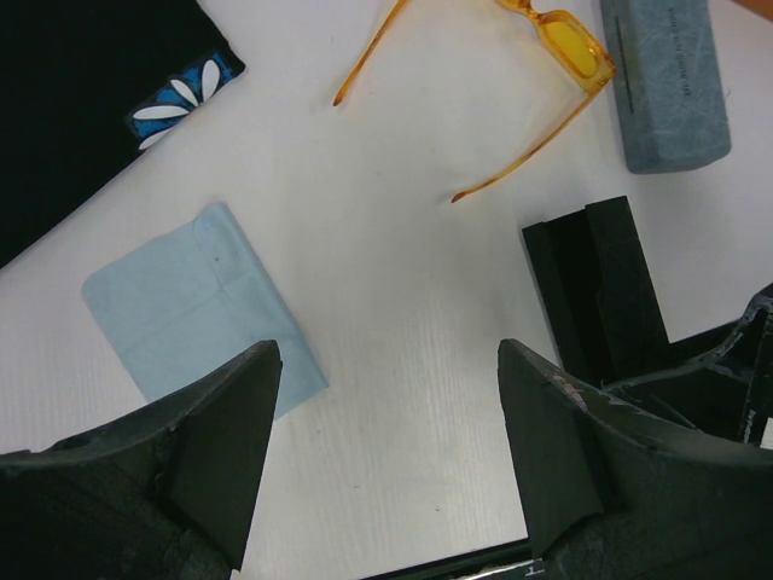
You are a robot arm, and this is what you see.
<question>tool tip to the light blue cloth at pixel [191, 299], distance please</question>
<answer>Around 20 cm</answer>
